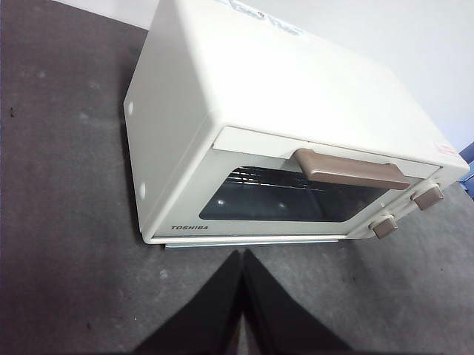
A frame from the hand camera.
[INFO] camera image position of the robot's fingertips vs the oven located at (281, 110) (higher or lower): lower
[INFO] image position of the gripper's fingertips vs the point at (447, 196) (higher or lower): lower
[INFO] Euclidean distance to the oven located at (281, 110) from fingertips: 0.173 metres
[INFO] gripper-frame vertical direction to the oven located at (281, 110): up
